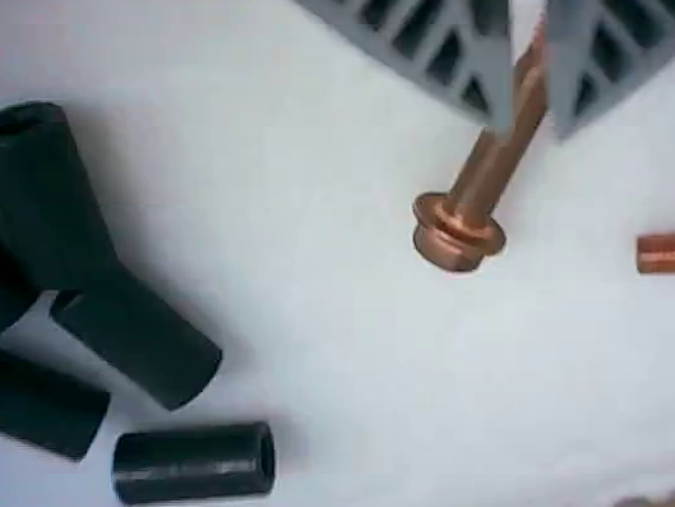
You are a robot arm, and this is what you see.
From the viewpoint of this shot, is the point at 411,418 under 0.4 m away? Return a boolean.
true
The point at 305,390 — depth? Answer in meters.
0.218 m
What's the range from the camera to the point at 291,434? Answer in meters.
0.219 m
How far does the point at 351,471 lie from the point of view of this shot? Answer in meters.
0.216 m
Given 0.5 m, is the point at 488,494 nearer the camera than that? Return a boolean.
true
distance from camera to the point at 451,478? Answer in meters.
0.213 m
